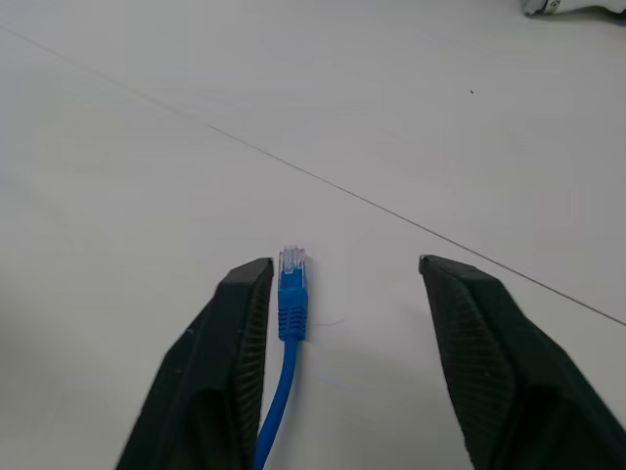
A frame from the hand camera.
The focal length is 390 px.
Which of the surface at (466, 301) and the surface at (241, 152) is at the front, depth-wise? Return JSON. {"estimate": "surface at (466, 301)"}
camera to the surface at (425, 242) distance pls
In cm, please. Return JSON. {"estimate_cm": 17.6}
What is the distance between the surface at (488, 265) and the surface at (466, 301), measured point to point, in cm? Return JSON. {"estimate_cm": 10.5}
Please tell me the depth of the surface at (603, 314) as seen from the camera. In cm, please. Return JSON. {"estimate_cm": 15.1}
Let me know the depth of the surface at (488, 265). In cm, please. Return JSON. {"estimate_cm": 16.6}
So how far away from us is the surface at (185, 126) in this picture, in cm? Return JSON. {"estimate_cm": 24.0}
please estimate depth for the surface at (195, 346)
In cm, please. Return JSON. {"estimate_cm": 6.6}
